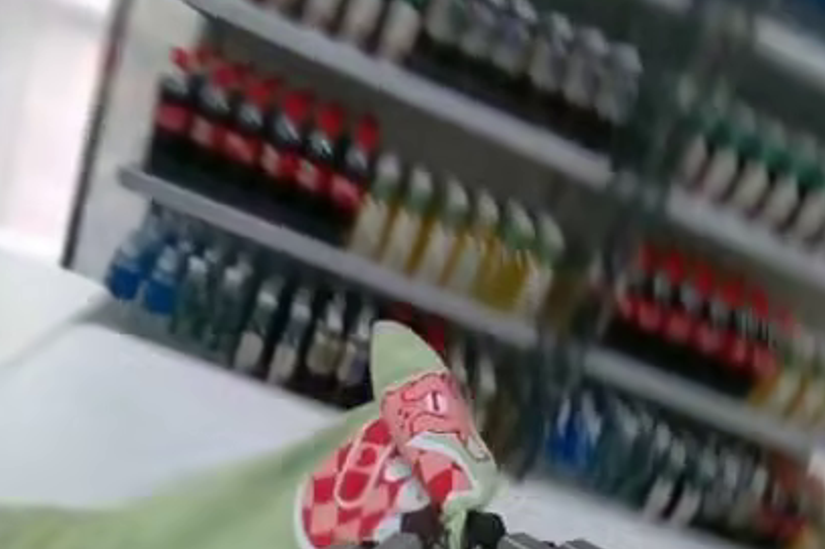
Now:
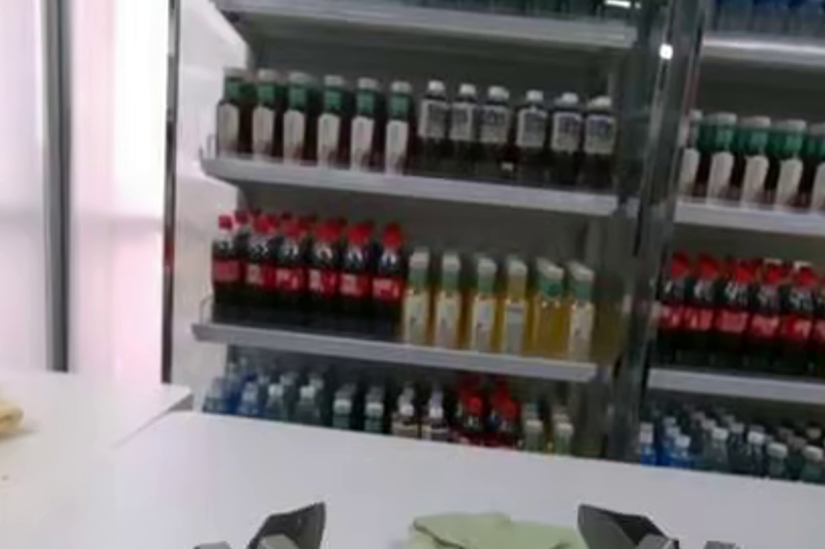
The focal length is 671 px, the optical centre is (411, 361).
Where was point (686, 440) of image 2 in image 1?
[598, 424]
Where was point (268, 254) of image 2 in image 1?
[224, 111]
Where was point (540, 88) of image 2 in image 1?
[566, 11]
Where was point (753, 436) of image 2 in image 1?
[659, 435]
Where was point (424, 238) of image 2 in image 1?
[400, 146]
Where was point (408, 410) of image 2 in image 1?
[336, 323]
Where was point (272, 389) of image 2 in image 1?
[194, 263]
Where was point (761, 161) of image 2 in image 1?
[759, 169]
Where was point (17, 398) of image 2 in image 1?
out of view
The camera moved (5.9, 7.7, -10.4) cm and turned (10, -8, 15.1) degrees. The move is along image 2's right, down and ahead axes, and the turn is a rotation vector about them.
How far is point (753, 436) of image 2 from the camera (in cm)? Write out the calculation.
Same point in image 1: (659, 435)
Lens distortion: small
Without the rotation = (659, 435) rotated by (-10, 8, -15.1) degrees = (808, 477)
Shift in x = 808 - 753 = 55 px
Pixels from centre = 808 - 411 = 397 px
Depth = (focal length × move right - pixels from centre × move ahead) / shift = (671 × 5.9 - 397 × (-10.4)) / 55 = (3958.9 - (-4128.8)) / 55 = 8087.7 / 55 = 147.0 cm
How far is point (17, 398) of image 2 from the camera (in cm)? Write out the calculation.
Same point in image 1: out of view, so can't triangulate
Estimated depth ≈ 67.5 cm
